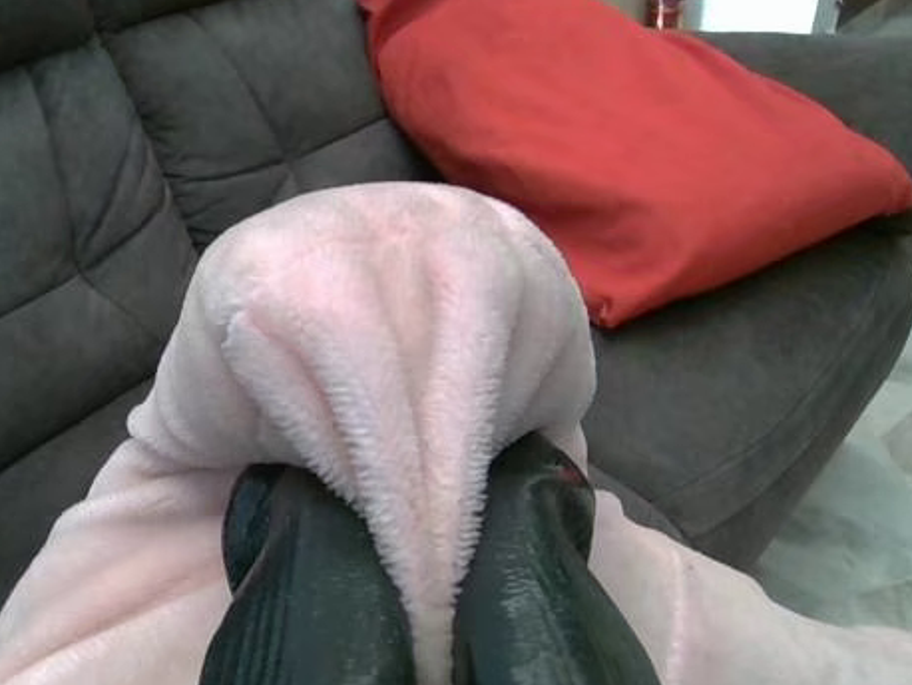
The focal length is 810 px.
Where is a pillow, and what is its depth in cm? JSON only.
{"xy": [676, 170], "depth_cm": 77.9}
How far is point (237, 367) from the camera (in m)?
0.080
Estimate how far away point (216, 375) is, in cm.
8.7
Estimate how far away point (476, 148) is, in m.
0.871
